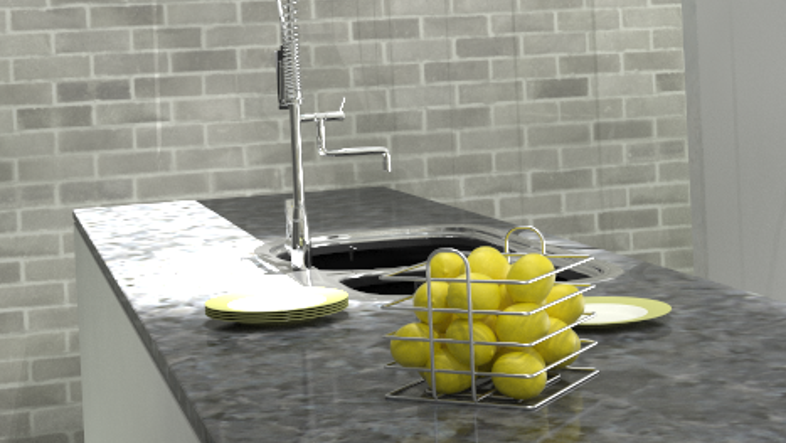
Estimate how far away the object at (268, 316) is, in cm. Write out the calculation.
Endpoints: (206, 306), (344, 310)
True size ≈ 21.0 cm
Size in the image = √((344 − 206)² + (310 − 306)²) = 138 px
Focal length ≈ 1490 px
Distance = focal length × true size / size in the image = 1490 × 21.0 / 138 = 226.7 cm
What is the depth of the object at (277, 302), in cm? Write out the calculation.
Endpoints: (206, 309), (349, 298)
True size ≈ 21.7 cm
Size in the image = √((349 − 206)² + (309 − 298)²) = 143 px
Distance = focal length × true size / size in the image = 1490 × 21.7 / 143 = 226.1 cm
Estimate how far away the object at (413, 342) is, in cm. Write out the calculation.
Endpoints: (411, 322), (411, 368)
True size ≈ 5.2 cm
Size in the image = 368 − 322 = 46 px
Distance = focal length × true size / size in the image = 1490 × 5.2 / 46 = 168.4 cm
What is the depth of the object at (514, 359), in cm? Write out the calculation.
Endpoints: (493, 363), (544, 361)
True size ≈ 5.9 cm
Size in the image = √((544 − 493)² + (363 − 361)²) = 51 px
Distance = focal length × true size / size in the image = 1490 × 5.9 / 51 = 172.4 cm
